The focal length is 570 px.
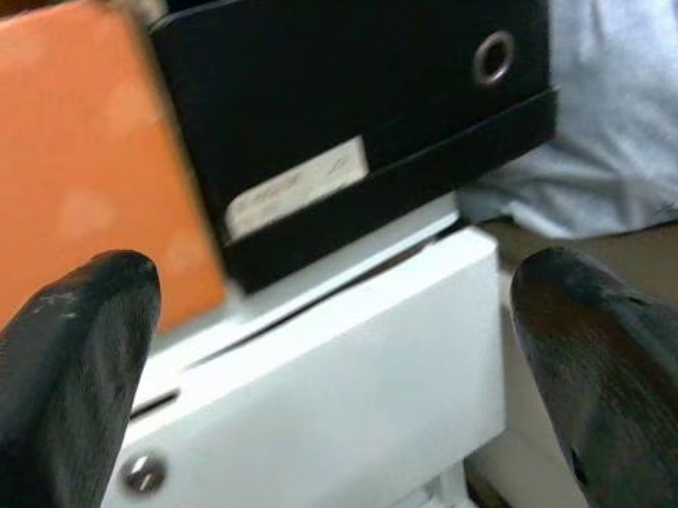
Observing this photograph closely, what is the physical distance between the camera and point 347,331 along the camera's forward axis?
302mm

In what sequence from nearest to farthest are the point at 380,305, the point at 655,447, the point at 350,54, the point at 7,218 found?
the point at 655,447
the point at 7,218
the point at 350,54
the point at 380,305

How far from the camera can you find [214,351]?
0.932 feet

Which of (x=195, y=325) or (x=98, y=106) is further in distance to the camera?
(x=195, y=325)

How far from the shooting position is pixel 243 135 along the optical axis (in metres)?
0.241

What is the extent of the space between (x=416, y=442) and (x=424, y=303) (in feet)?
0.337

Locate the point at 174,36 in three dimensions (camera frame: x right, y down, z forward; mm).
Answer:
(-63, -83, 211)

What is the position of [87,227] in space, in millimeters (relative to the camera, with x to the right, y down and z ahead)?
(-102, -11, 222)

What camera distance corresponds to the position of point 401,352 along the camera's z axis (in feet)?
1.086

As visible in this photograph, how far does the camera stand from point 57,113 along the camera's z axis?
20.1 centimetres

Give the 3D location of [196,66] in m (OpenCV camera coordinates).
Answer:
(-0.057, -0.074, 0.219)

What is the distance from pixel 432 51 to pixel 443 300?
139mm

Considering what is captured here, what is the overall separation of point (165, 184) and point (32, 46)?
7.0 centimetres

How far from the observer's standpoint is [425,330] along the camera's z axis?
1.103 feet

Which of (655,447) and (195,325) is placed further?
(195,325)

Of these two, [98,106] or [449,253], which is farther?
[449,253]

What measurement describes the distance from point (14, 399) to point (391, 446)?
1.075 ft

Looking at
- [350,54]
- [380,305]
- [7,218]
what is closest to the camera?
[7,218]

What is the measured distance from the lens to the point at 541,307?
0.092 m

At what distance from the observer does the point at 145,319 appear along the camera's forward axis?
92 millimetres

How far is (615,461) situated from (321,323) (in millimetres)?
230

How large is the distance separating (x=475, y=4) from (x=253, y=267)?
0.556 ft

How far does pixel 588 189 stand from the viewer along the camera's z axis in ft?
1.119
